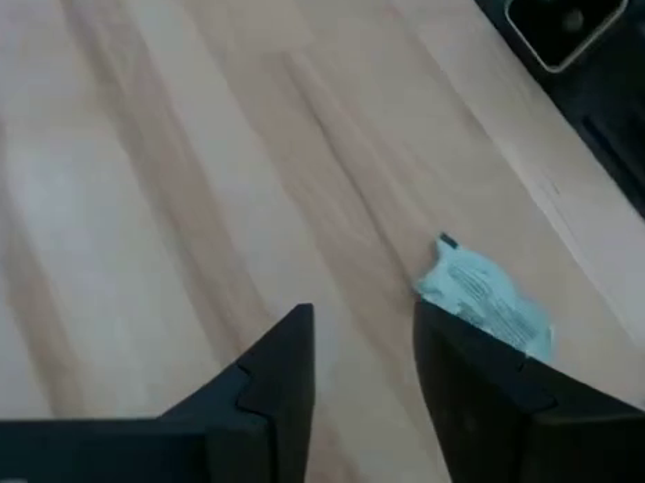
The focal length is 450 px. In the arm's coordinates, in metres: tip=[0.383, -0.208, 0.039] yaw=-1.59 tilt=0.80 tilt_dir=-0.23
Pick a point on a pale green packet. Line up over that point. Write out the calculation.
Pale green packet: pixel (468, 287)
Where the gripper would land: (320, 351)
Gap right in the image ≈ 0.058 m
Gap up in the image ≈ 0.026 m
Image right, in the arm's axes = (cos(yaw), sin(yaw)) = (cos(-1.59), sin(-1.59)) = (-0.019, -1.000)
Image up, in the arm's axes = (-sin(yaw), cos(yaw)) = (1.000, -0.019)
Move = gap right × image right + gap up × image up = 0.058 × (-0.019, -1.000) + 0.026 × (1.000, -0.019) = (0.025, -0.058) m
Target = tip + move = (0.383, -0.208) + (0.025, -0.058) = (0.408, -0.266) m
Length of the move = √(0.025² + (-0.058)²) = 0.063 m
Lined up already (within 0.02 m)? 0.063 ≥ 0.02, so no
